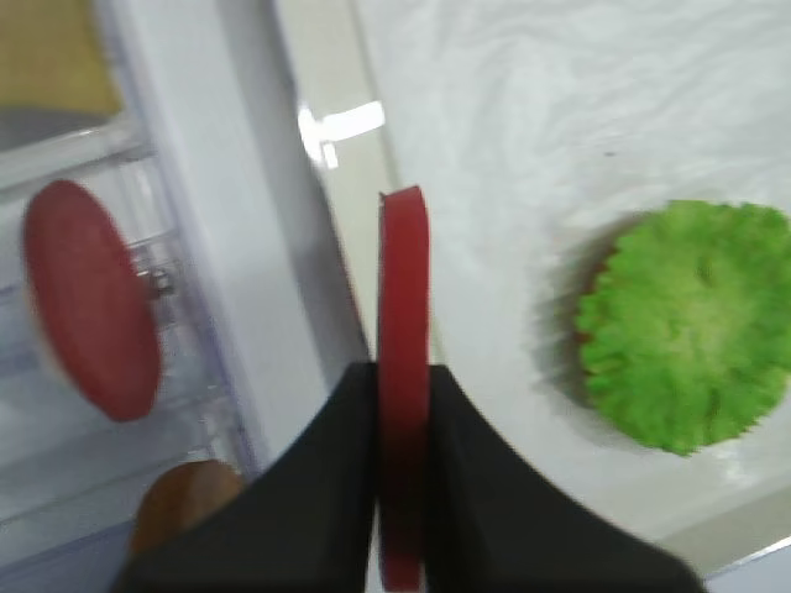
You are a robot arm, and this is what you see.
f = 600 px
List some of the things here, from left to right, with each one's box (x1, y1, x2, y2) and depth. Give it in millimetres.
yellow block: [0, 0, 120, 115], 205 mm
clear plastic container: [0, 106, 255, 593], 261 mm
brown round object: [130, 460, 245, 556], 204 mm
white tray: [279, 0, 791, 574], 267 mm
green lettuce: [576, 200, 791, 455], 270 mm

